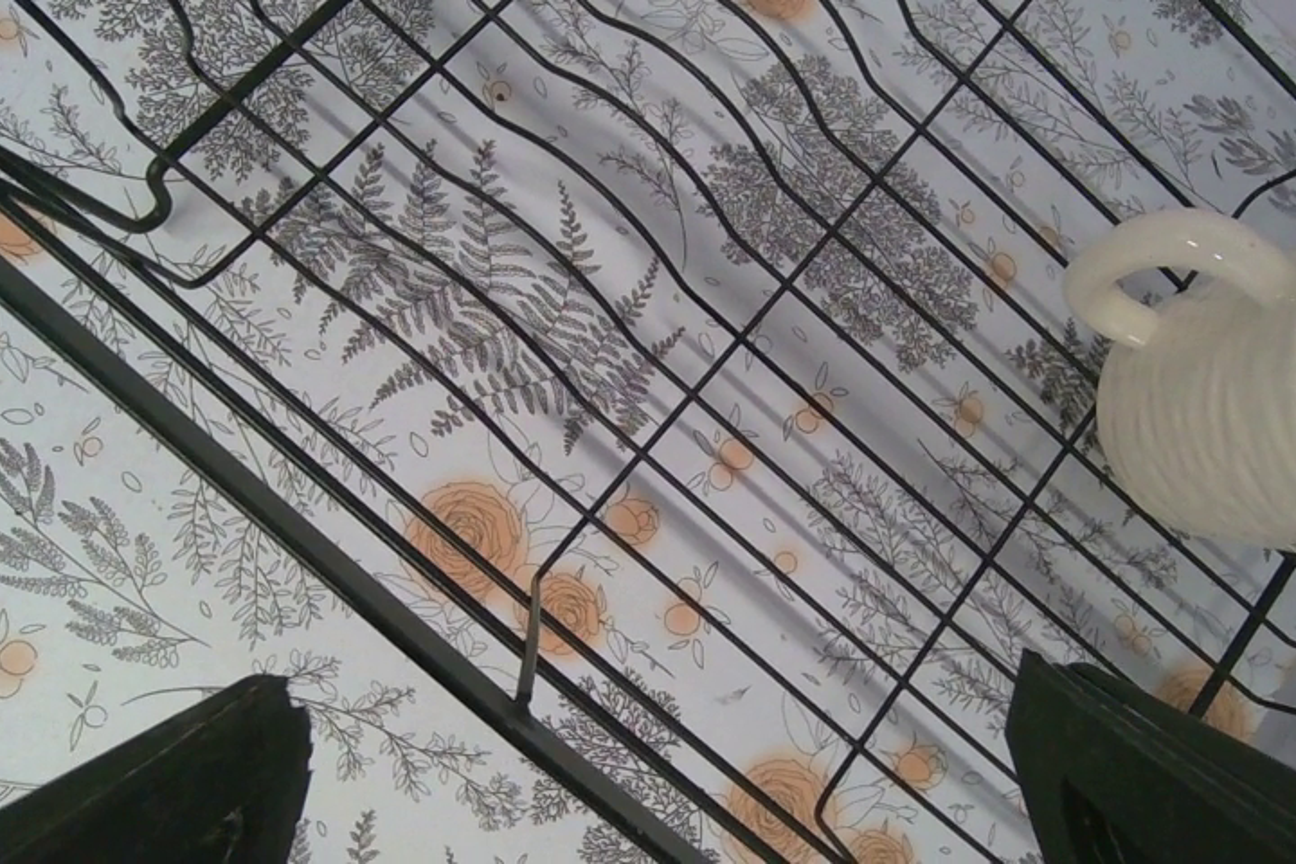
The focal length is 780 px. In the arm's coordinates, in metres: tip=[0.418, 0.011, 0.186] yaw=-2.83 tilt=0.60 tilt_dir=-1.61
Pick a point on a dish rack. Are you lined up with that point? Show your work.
Dish rack: at (47, 206)
Spot straight below the gripper: (565, 598)
Error right in the picture ≈ -0.166 m
Error up in the picture ≈ 0.126 m
Picture right, in the arm's axes = (cos(yaw), sin(yaw)) = (cos(-2.83), sin(-2.83)) = (-0.952, -0.307)
Picture up, in the arm's axes = (-sin(yaw), cos(yaw)) = (0.307, -0.952)
Move = error right × picture right + error up × picture up = -0.166 × (-0.952, -0.307) + 0.126 × (0.307, -0.952) = (0.197, -0.069) m
Target = tip + move = (0.418, 0.011) + (0.197, -0.069) = (0.615, -0.058) m
Distance to move = √(0.197² + (-0.069)²) = 0.209 m
Lined up (within 0.02 m)? 0.209 ≥ 0.02, so no
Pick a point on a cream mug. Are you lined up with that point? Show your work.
Cream mug: at (1257, 400)
Spot straight below the gripper: (565, 598)
Error right in the picture ≈ 0.179 m
Error up in the picture ≈ 0.057 m
Picture right, in the arm's axes = (cos(yaw), sin(yaw)) = (cos(-2.83), sin(-2.83)) = (-0.952, -0.307)
Picture up, in the arm's axes = (-sin(yaw), cos(yaw)) = (0.307, -0.952)
Move = error right × picture right + error up × picture up = 0.179 × (-0.952, -0.307) + 0.057 × (0.307, -0.952) = (-0.153, -0.109) m
Target = tip + move = (0.418, 0.011) + (-0.153, -0.109) = (0.265, -0.098) m
Distance to move = √((-0.153)² + (-0.109)²) = 0.188 m
Lined up (within 0.02 m)? 0.188 ≥ 0.02, so no
